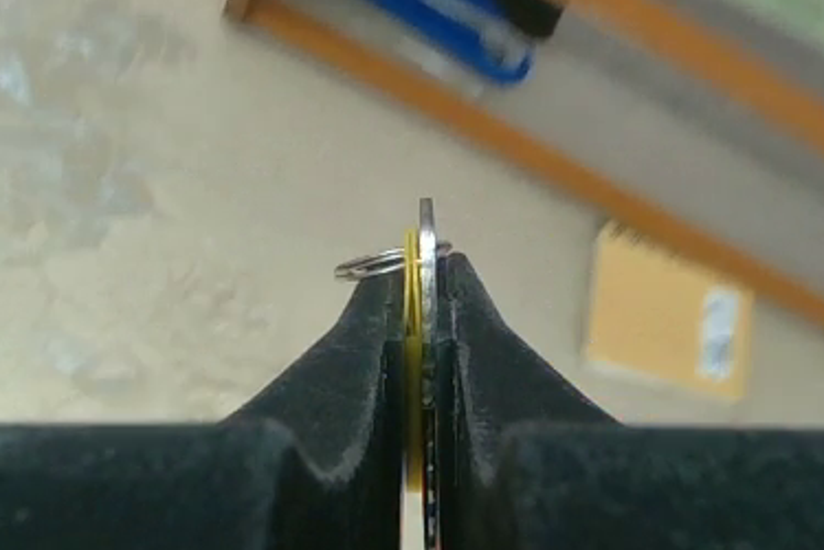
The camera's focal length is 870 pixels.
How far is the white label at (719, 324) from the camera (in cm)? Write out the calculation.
Real size ~ 5.3 cm
Opposite edges: (715, 379), (722, 289)
Size in pixels = sqrt((722 - 715)**2 + (379 - 289)**2) = 90 px
Distance = focal length * real size / size in pixels = 870 * 5.3 / 90 = 51.2 cm
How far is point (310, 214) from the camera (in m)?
0.444
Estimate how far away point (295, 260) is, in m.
0.433
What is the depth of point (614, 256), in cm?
49.4
